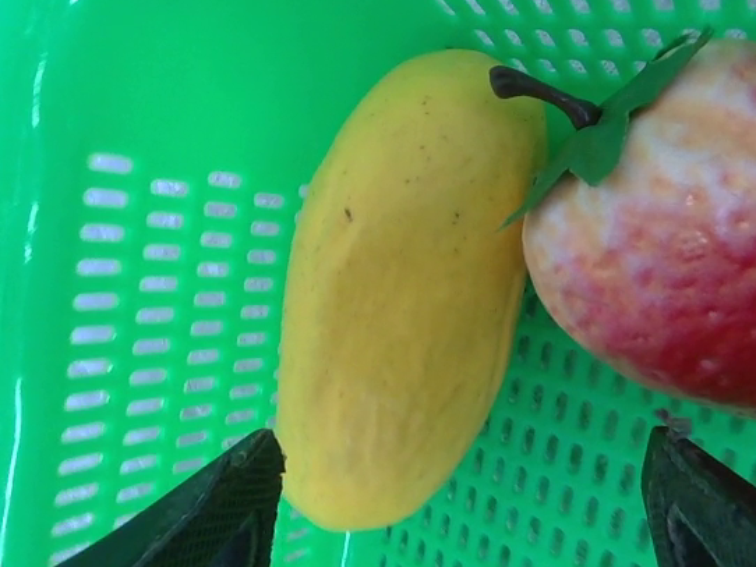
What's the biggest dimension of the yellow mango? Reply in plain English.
109mm, roughly.
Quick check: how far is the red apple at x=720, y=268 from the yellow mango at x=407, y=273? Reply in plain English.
I get 55mm.
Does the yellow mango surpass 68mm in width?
No.
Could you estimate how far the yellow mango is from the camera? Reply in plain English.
The yellow mango sits about 106mm away.
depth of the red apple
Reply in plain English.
Approximately 79mm.
